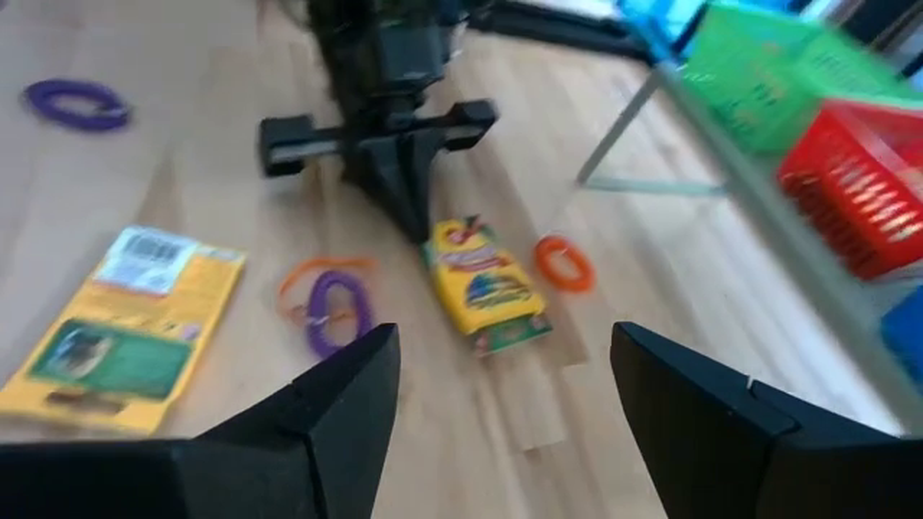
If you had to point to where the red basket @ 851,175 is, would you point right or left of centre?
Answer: right
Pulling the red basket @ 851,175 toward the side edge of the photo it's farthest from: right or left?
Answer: left
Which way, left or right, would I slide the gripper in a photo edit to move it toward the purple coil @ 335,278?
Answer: left
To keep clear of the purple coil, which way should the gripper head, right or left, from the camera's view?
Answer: right
